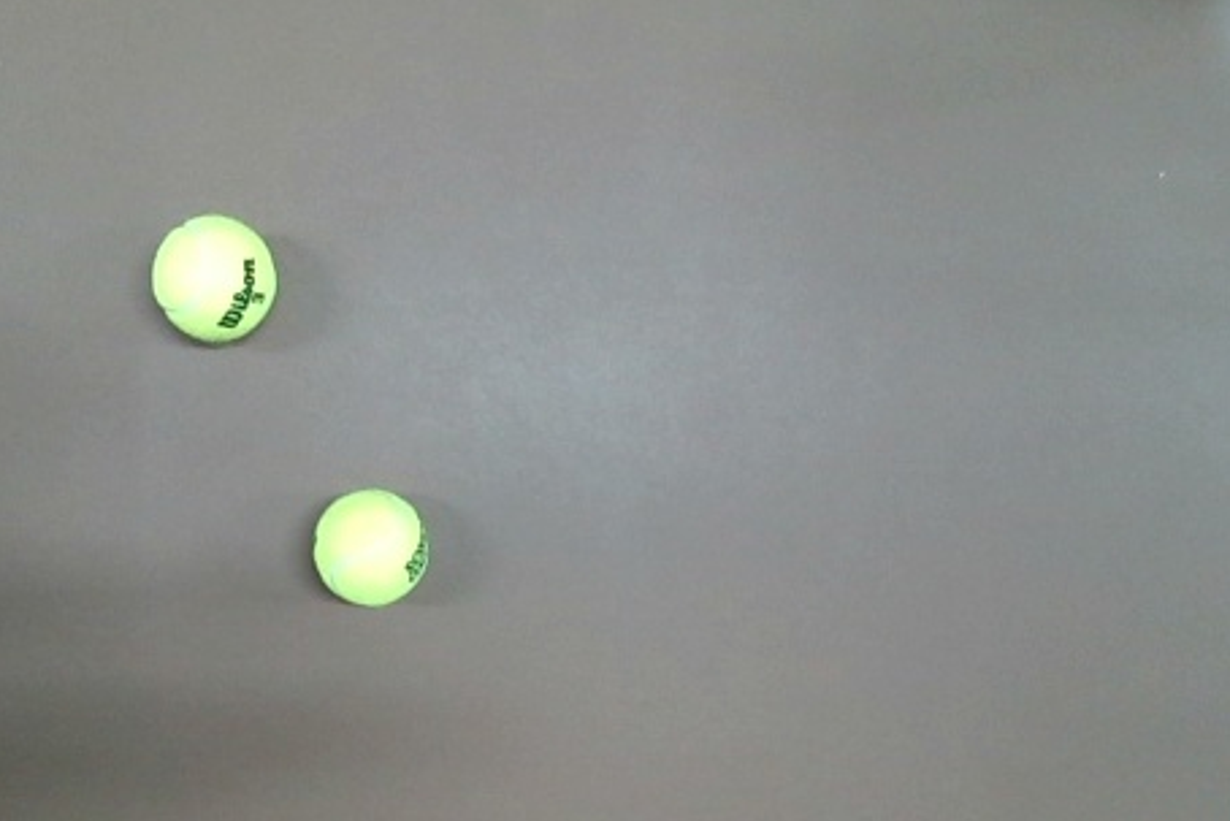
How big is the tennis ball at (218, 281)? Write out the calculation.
Real span ≈ 6.7 cm
Edges: (170, 233), (260, 323)
Span in pixels = √((260 - 170)² + (323 - 233)²) = 127 px
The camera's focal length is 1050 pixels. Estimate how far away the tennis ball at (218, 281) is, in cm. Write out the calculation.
Depth = focal length · real span / span in pixels = 1050 · 6.7 / 127 = 55.4 cm
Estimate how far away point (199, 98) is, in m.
0.615
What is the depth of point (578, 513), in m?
0.667
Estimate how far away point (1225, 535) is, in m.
0.725
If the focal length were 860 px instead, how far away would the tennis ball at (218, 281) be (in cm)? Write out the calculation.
Depth = focal length · real span / span in pixels = 860 · 6.7 / 127 = 45.4 cm
